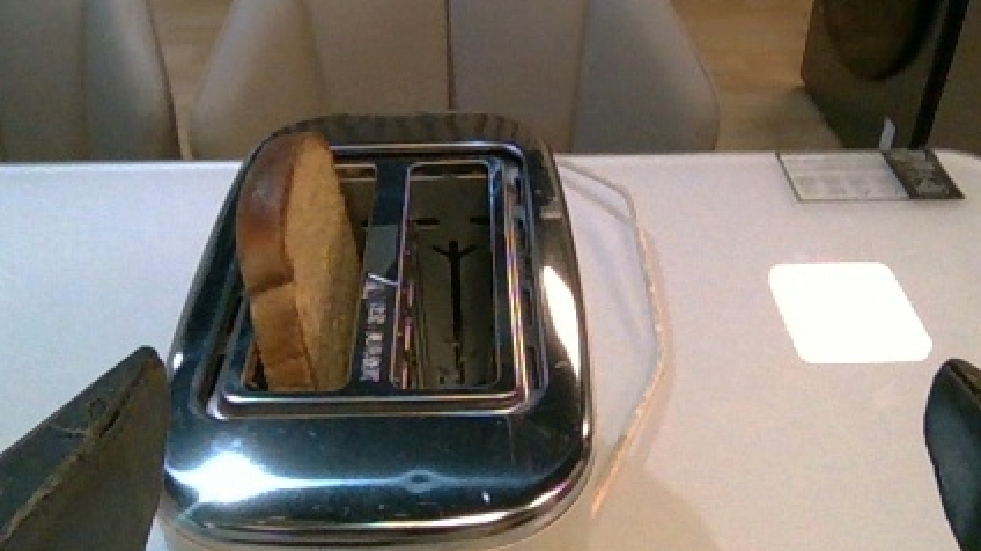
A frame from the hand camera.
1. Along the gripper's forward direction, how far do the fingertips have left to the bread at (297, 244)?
0.210 m.
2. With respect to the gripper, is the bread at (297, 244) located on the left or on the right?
Left.
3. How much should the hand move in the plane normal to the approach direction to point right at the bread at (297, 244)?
0.073 m left, 0.124 m down.
